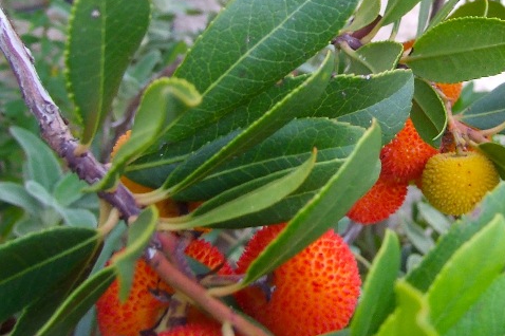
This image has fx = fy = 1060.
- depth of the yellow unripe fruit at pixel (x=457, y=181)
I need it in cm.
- 24.1 centimetres
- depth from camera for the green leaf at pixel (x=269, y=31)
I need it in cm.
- 20.3 centimetres
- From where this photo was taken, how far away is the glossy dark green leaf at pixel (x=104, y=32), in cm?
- 18.5 centimetres
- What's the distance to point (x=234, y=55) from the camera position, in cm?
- 20.2 centimetres
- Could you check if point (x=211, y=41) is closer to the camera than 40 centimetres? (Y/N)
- Y
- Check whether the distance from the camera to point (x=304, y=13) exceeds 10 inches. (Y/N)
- N
